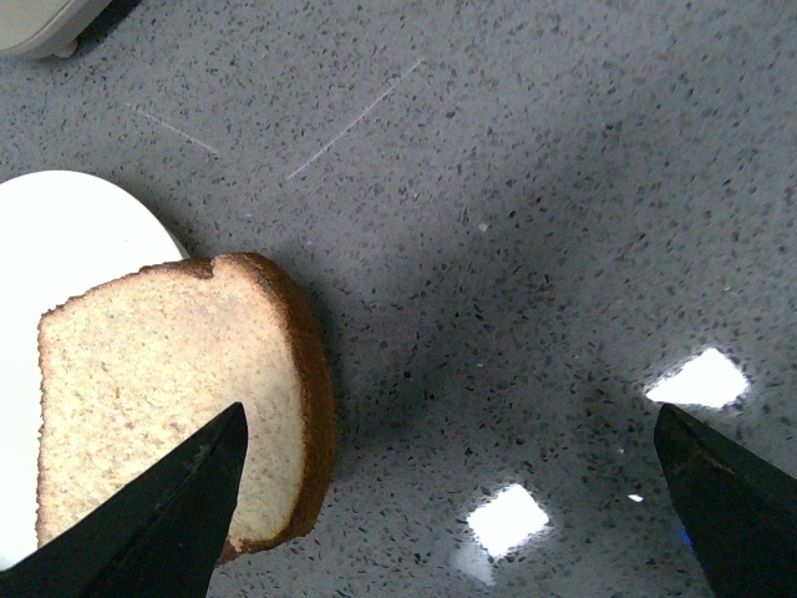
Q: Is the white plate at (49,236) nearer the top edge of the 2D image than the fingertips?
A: yep
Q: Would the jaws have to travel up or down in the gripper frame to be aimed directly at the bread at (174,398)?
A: down
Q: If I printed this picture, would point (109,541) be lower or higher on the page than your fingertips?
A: lower
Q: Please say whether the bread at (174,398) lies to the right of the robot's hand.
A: nope
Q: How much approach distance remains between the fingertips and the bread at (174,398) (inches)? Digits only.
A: 1.8
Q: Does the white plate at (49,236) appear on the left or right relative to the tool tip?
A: left
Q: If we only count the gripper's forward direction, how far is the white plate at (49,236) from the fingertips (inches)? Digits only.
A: 5.0
